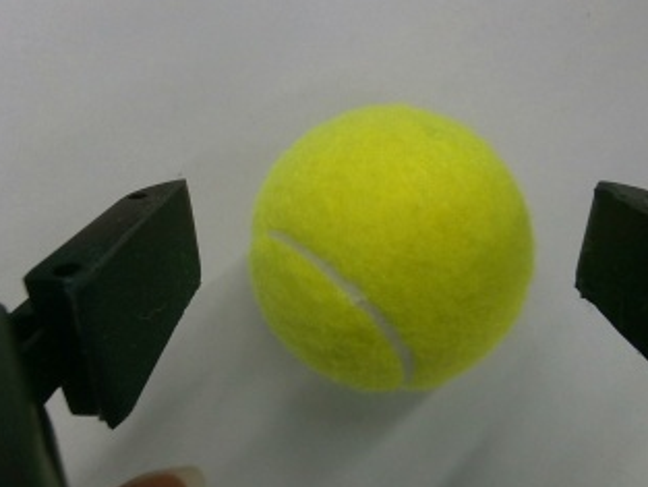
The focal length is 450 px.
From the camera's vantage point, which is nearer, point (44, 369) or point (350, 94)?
point (44, 369)

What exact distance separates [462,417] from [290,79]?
12.1cm

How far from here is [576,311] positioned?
0.143m

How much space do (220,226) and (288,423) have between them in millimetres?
61

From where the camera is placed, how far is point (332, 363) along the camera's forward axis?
9.1cm

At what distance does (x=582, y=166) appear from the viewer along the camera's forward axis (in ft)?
0.507

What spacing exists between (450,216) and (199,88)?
105 millimetres

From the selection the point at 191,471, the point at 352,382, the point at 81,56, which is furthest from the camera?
the point at 81,56

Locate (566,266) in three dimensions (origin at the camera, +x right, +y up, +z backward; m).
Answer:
(0.082, -0.008, -0.146)

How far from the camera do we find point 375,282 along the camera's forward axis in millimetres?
79

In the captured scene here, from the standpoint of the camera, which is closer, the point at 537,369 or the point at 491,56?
the point at 537,369

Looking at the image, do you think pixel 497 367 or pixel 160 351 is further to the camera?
pixel 497 367

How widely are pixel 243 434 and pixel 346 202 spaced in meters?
0.081

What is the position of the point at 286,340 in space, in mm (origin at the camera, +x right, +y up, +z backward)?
(-8, -21, -96)

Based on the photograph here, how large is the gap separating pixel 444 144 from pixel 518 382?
89mm

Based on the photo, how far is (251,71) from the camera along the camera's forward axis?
0.151 m

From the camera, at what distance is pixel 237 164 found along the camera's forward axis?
0.144 m

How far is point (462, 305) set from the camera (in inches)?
3.20

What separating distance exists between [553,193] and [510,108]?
3.4cm

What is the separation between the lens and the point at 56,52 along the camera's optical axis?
0.489 ft

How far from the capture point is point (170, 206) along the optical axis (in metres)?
0.088

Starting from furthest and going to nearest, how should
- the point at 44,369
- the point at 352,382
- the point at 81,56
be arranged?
1. the point at 81,56
2. the point at 352,382
3. the point at 44,369

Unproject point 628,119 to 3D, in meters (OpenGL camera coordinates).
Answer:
(0.116, 0.047, -0.161)
